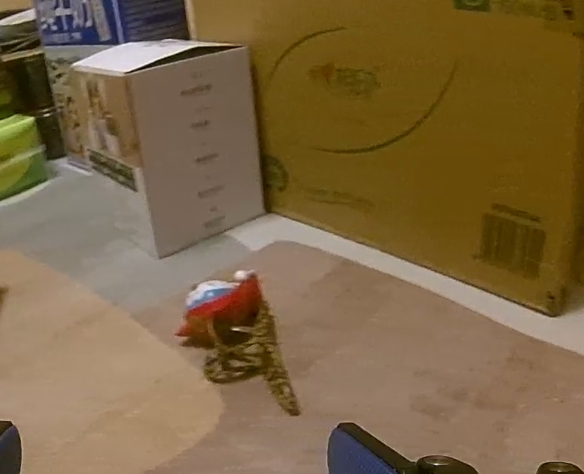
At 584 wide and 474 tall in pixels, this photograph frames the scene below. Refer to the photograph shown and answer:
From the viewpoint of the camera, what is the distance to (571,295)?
0.443 metres

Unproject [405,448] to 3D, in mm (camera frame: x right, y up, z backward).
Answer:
(73, -124, -317)

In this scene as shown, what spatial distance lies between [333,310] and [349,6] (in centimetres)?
24.8

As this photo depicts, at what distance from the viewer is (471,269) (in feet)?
1.507

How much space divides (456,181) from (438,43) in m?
0.110

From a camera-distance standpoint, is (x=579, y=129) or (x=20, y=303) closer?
(x=579, y=129)

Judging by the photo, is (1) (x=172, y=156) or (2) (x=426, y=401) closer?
(2) (x=426, y=401)

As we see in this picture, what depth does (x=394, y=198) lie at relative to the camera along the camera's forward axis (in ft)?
1.596

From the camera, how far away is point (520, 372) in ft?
1.202

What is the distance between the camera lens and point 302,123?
20.60 inches

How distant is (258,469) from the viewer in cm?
30.7

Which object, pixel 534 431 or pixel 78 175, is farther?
pixel 78 175

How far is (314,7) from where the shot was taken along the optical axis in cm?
45.6

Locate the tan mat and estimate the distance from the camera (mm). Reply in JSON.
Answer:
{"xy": [438, 378], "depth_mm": 369}

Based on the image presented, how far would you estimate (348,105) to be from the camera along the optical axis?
0.479 m

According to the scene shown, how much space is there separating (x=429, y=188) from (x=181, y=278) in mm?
231

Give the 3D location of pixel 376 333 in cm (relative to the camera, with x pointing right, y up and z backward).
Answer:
(6.5, -7.1, -41.5)

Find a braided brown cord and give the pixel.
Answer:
(237, 325)

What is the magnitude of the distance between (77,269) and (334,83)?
11.76 inches
